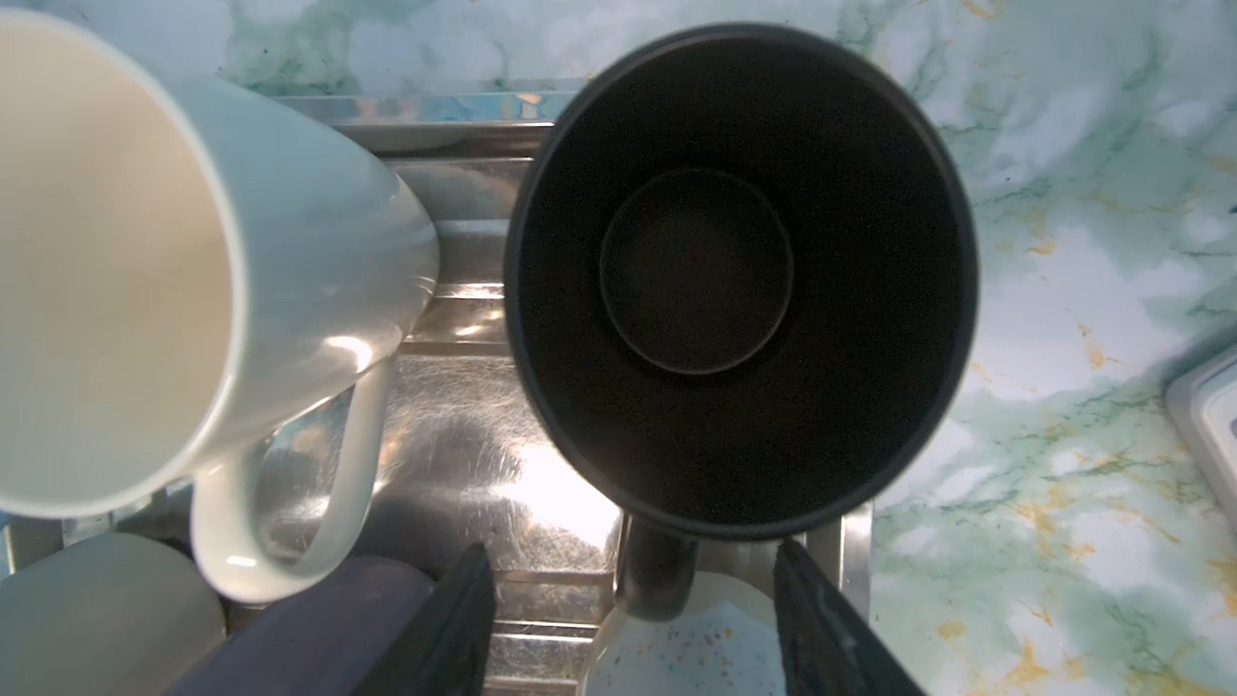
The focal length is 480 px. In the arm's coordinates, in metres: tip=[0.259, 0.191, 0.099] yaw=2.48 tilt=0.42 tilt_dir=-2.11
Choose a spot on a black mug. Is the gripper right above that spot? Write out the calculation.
Black mug: at (743, 266)
Spot straight below the gripper: (625, 535)
Gap right in the image ≈ 0.038 m
Gap up in the image ≈ 0.057 m
Image right, in the arm's axes = (cos(yaw), sin(yaw)) = (cos(2.48), sin(2.48)) = (-0.789, 0.614)
Image up, in the arm's axes = (-sin(yaw), cos(yaw)) = (-0.614, -0.789)
Move = gap right × image right + gap up × image up = 0.038 × (-0.789, 0.614) + 0.057 × (-0.614, -0.789) = (-0.065, -0.022) m
Goal = tip + move = (0.259, 0.191) + (-0.065, -0.022) = (0.194, 0.169) m
Length of the move = √((-0.065)² + (-0.022)²) = 0.069 m
Lined up (within 0.02 m)? 0.069 ≥ 0.02, so no
